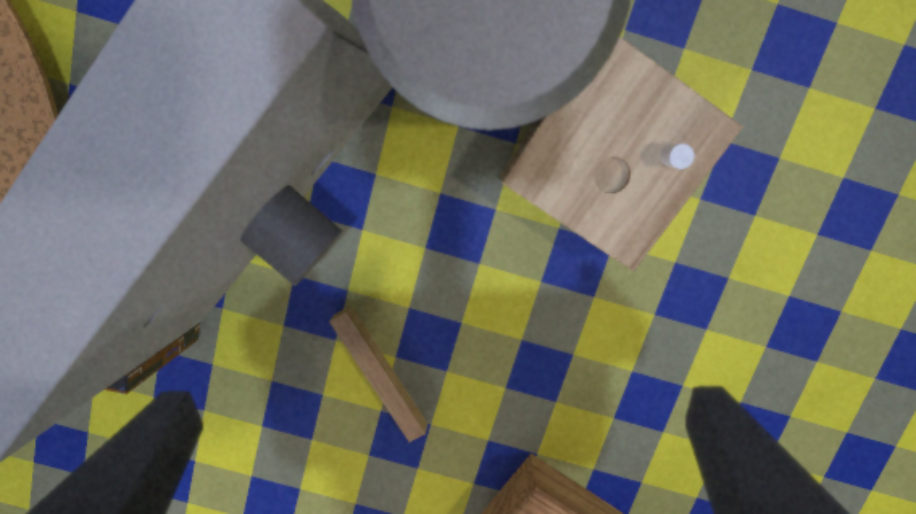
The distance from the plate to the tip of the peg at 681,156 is 0.5 inches.
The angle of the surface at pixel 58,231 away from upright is 90°.
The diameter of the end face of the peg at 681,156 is 0.3 inches.
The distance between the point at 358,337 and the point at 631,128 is 5.3 inches.
